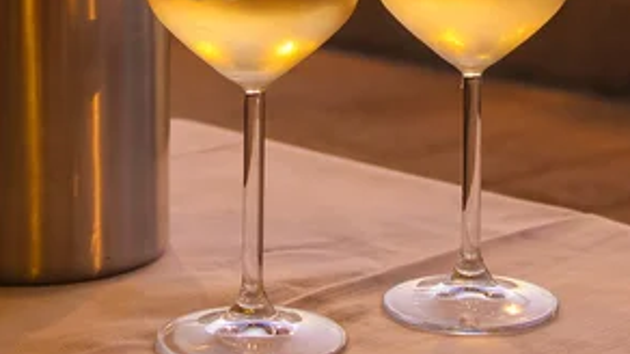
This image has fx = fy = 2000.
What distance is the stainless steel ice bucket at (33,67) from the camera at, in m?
0.854
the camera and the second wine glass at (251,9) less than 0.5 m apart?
no
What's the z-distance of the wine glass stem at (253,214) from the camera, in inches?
30.6
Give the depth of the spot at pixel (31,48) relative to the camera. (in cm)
85.4
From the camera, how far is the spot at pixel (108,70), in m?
0.867
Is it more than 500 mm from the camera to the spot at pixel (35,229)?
yes
